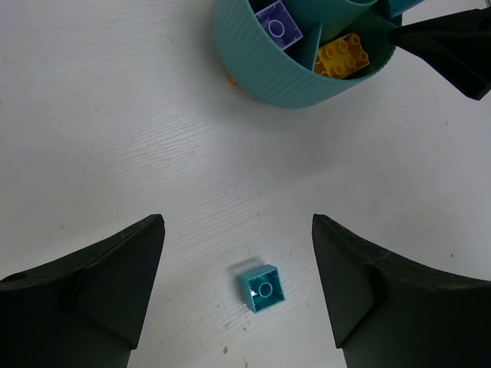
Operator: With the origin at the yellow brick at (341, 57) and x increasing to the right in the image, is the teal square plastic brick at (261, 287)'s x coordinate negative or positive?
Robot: negative
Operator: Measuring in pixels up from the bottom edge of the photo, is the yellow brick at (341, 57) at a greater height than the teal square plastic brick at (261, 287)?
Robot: yes
